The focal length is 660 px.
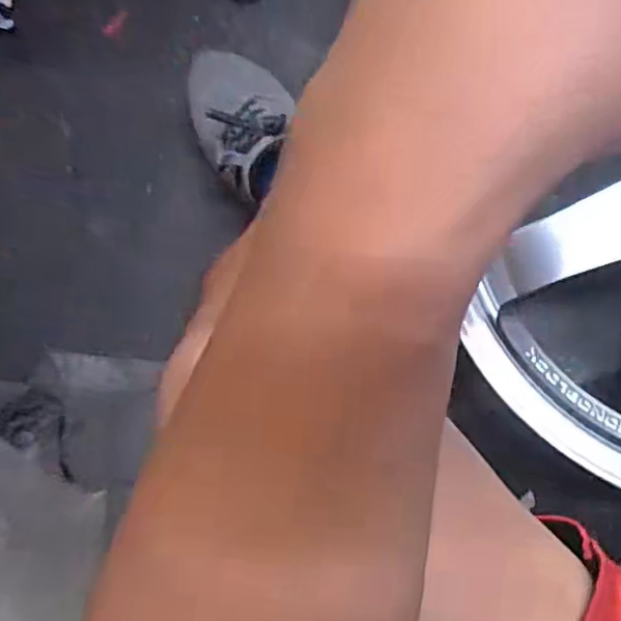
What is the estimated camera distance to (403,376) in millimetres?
157

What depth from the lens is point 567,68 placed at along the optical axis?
0.123m

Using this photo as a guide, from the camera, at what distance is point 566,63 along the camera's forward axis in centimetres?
12.2

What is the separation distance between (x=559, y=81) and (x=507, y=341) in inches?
14.52

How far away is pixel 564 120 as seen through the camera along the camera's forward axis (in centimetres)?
12.6

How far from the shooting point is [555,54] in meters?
0.122

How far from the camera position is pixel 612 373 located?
62.2 cm

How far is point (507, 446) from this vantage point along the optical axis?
670mm

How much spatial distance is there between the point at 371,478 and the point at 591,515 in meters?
0.576

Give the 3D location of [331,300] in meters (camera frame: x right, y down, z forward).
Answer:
(0.007, -0.002, 0.144)

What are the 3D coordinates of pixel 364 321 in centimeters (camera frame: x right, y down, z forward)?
(1.4, 0.3, 14.6)

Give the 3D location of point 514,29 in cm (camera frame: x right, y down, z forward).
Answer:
(3.9, -5.2, 12.1)

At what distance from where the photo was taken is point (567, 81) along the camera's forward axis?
0.124 metres

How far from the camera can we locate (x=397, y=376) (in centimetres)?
15.6
